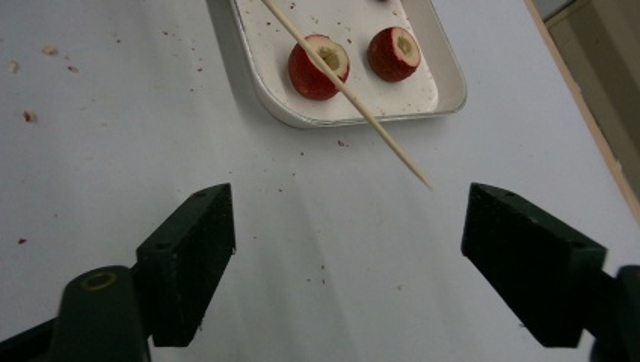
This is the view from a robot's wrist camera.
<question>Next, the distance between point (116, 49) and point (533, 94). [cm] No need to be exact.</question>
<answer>Somewhere around 33 cm.</answer>
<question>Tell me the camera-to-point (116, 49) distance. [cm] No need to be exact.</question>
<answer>Approximately 13 cm.</answer>
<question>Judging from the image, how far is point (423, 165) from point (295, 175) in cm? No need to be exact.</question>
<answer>About 9 cm.</answer>
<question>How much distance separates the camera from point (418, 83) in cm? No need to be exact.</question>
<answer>It's about 22 cm away.</answer>
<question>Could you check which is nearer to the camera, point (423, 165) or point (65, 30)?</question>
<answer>Point (65, 30) is the nearer one.</answer>
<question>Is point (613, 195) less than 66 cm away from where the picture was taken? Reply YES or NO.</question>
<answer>YES</answer>
